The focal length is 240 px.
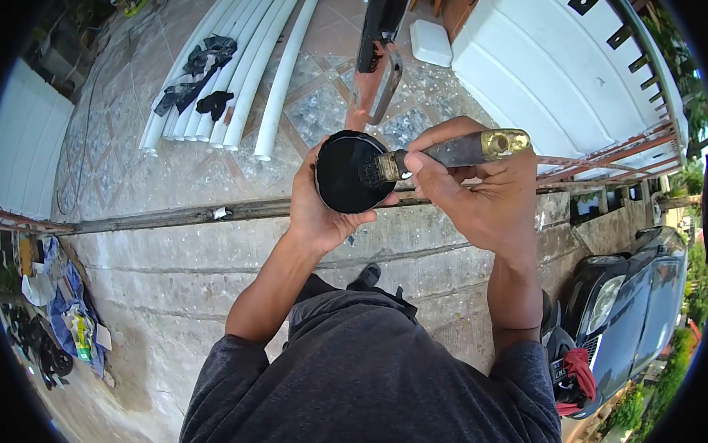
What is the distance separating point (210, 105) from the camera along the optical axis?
0.998 meters

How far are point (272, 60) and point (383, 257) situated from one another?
138.0 centimetres

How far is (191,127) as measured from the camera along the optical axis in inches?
39.58

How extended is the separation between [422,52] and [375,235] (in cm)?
118.4

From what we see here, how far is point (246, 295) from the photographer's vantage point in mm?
300

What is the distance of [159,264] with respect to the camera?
1.233 metres

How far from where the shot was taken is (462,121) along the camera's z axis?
132 mm

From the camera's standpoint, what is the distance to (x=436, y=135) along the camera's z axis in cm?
14.6

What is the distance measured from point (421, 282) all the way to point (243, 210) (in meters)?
1.191

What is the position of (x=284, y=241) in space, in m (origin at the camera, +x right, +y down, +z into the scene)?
(-0.078, 0.023, 0.266)

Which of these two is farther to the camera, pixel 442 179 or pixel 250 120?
pixel 250 120

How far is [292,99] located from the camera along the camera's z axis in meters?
1.199

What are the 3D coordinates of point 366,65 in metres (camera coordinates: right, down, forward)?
(0.016, -0.198, 0.259)

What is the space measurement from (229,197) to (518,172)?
1.442 metres

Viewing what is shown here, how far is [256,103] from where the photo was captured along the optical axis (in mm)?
1198

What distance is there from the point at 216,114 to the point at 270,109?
1.000ft

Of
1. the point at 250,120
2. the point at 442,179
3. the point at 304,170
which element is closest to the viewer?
the point at 442,179

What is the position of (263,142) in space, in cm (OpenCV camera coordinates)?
(-44.5, -38.2, 107.9)

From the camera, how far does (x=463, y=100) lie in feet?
4.377

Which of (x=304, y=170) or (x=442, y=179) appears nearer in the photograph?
(x=442, y=179)

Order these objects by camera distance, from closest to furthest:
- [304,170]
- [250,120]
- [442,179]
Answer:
[442,179] < [304,170] < [250,120]

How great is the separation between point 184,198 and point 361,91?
141.1cm
